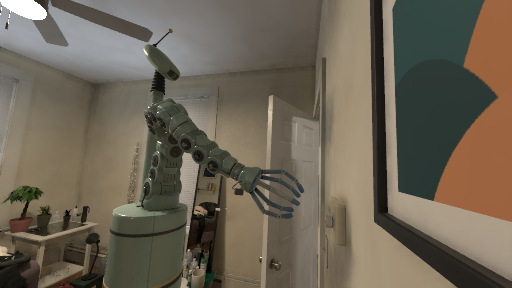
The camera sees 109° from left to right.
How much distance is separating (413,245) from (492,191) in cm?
7.5

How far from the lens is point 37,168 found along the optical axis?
2.486 metres

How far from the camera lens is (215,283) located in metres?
2.129

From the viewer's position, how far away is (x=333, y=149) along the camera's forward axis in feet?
2.293

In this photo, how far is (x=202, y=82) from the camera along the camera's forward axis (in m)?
2.605

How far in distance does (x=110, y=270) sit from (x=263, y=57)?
2.138m

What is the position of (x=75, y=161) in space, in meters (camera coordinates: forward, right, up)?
(2.896, -2.806, -0.272)

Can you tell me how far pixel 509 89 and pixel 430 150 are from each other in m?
0.064

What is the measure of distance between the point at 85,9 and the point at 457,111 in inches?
74.60

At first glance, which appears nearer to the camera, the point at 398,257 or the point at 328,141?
the point at 398,257

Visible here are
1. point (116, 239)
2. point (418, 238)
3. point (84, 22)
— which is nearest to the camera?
point (418, 238)

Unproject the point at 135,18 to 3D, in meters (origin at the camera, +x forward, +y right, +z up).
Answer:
(1.629, -1.054, 1.098)

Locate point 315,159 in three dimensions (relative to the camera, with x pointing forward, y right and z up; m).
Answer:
(1.817, 0.580, -0.151)

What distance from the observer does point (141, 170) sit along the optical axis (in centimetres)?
266.5

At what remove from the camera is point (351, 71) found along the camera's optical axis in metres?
0.443

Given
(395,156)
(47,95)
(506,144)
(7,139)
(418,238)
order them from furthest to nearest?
(47,95) → (7,139) → (395,156) → (418,238) → (506,144)

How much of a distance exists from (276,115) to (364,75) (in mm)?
969

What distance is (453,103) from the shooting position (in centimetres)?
12.1

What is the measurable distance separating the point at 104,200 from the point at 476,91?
371.2 cm

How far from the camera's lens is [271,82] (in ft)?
7.703

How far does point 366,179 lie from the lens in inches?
12.59

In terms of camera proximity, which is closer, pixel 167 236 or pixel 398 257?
pixel 398 257

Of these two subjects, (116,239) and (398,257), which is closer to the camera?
(398,257)
